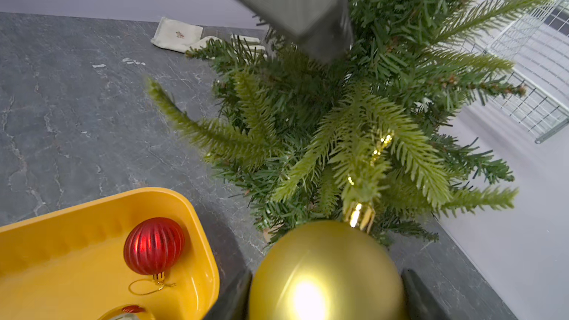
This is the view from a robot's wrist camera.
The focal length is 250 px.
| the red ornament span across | 2.2 inches |
